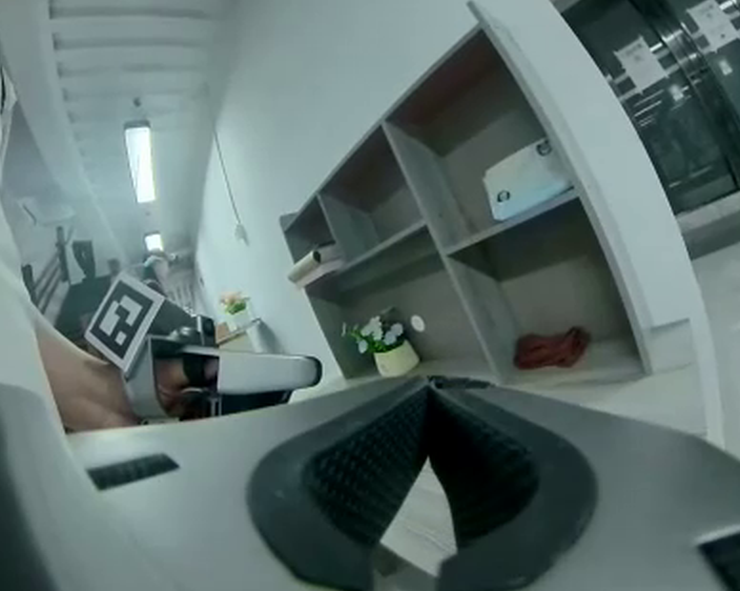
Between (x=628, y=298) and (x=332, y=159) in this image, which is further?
(x=332, y=159)

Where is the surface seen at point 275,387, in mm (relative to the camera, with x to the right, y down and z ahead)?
(-72, 71, 224)

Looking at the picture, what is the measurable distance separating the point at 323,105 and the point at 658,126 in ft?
9.876

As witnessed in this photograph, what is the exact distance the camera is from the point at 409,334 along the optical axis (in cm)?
87.3

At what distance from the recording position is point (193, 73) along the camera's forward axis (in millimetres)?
1678

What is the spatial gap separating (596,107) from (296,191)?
1.066 meters

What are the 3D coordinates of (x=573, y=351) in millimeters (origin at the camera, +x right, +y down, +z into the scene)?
(346, 114, 432)

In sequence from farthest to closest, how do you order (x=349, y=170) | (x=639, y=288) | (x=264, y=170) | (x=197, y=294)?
(x=197, y=294) > (x=264, y=170) > (x=349, y=170) > (x=639, y=288)

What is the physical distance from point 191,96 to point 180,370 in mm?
2710

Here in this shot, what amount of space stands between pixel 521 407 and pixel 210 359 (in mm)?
214

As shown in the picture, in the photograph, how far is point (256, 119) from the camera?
4.048 feet

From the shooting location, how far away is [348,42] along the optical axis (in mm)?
630

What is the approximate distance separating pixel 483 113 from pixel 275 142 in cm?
100.2

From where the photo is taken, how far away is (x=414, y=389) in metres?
0.107

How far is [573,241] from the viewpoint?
0.414m

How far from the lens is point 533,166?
0.353 m

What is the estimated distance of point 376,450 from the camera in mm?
85

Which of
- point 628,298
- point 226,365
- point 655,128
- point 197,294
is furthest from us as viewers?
point 197,294

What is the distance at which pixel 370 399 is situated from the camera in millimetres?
100

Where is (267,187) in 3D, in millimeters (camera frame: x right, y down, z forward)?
(-516, -507, 1341)

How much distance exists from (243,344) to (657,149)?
3.814 metres

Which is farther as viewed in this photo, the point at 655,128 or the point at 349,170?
the point at 655,128

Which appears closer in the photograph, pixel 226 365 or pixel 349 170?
pixel 226 365
